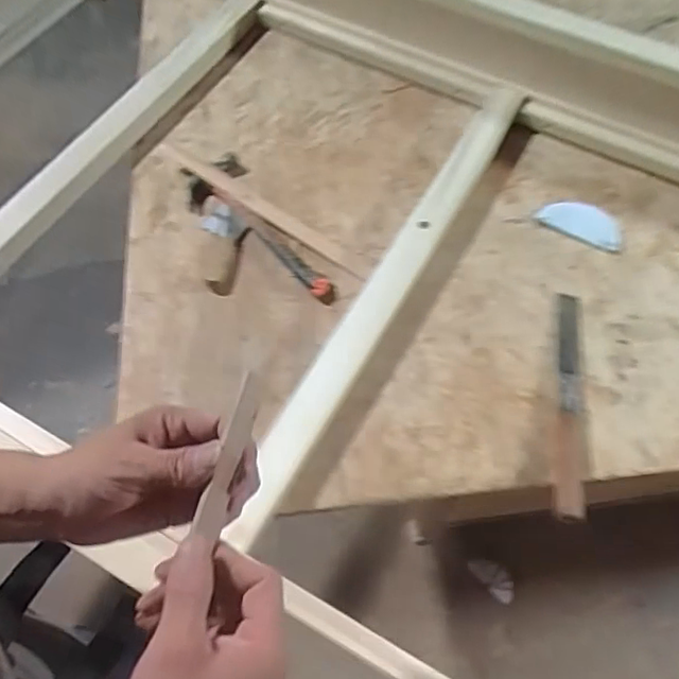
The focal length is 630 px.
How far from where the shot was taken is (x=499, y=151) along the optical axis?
0.945 m

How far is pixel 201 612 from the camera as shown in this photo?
32.9 cm

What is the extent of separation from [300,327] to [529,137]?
47.6 cm

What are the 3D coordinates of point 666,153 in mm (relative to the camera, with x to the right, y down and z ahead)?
(482, -274, 925)

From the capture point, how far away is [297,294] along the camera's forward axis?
823mm

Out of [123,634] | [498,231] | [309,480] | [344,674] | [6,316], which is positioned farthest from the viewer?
[6,316]

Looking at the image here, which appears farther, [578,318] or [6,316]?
[6,316]

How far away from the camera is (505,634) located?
1.382m

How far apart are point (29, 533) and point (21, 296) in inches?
62.38

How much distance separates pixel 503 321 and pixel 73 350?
130.7 centimetres

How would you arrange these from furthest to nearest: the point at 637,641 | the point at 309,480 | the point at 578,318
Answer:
the point at 637,641 > the point at 578,318 > the point at 309,480

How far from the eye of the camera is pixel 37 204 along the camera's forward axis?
0.971 meters

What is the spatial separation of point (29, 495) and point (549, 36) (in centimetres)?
88.5

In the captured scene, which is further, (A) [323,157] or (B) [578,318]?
(A) [323,157]

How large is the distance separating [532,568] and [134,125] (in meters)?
1.226

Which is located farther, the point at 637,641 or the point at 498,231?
the point at 637,641

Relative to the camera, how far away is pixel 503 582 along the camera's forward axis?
142.2 cm

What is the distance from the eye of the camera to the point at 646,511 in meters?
1.424

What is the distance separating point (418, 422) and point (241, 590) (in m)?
0.406

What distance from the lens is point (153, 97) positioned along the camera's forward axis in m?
1.057

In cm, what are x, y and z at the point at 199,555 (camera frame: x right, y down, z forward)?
(-7.8, 12.1, 35.2)

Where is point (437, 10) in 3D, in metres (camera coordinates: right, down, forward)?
(0.154, -0.517, 0.985)

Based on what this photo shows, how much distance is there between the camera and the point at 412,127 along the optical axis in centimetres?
99.6
